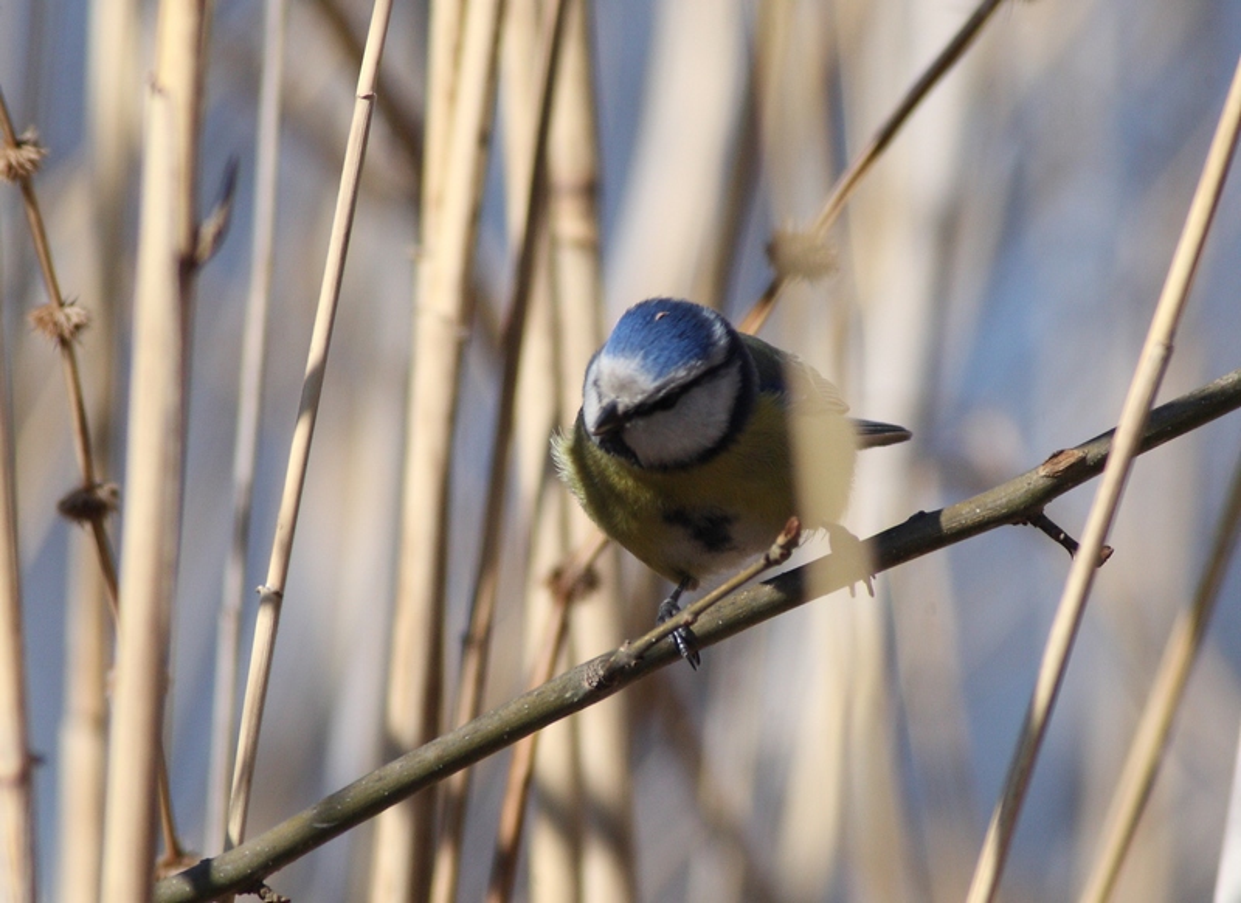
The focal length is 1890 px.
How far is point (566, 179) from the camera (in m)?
0.43
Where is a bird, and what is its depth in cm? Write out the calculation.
Pixel: (705, 444)
Edges: (574, 422), (903, 441)
Size in the image = sqrt((903 - 574)^2 + (441 - 422)^2) = 330 px
Real size: about 7.2 cm
Depth = focal length * real size / size in the image = 1890 * 7.2 / 330 = 41.2 cm
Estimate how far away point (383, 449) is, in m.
0.52
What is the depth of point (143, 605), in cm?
28.7
